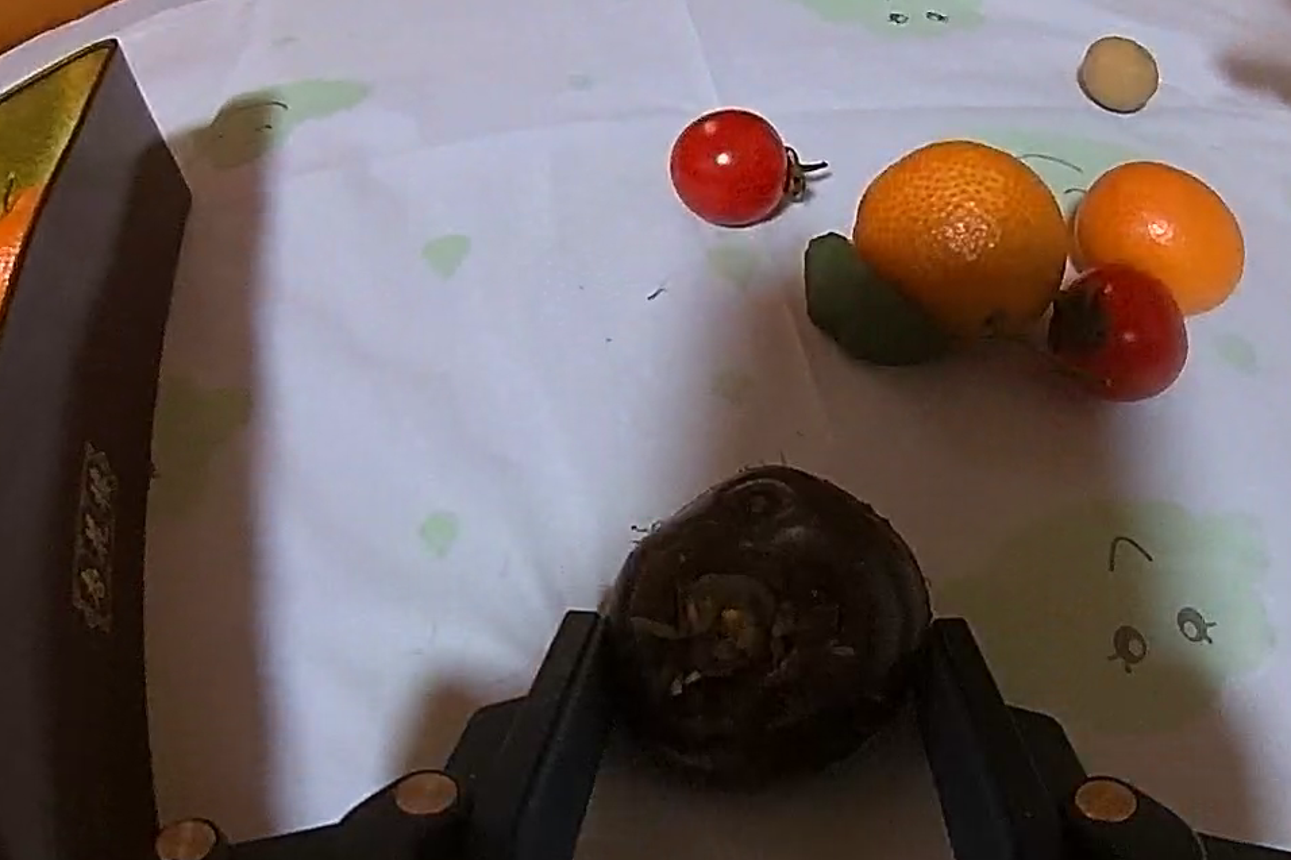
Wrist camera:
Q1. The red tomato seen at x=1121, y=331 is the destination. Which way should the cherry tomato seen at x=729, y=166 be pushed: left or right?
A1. Right

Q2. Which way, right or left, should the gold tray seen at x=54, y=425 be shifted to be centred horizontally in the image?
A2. Right

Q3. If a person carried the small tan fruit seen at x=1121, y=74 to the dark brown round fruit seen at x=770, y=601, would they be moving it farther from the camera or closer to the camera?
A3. Closer

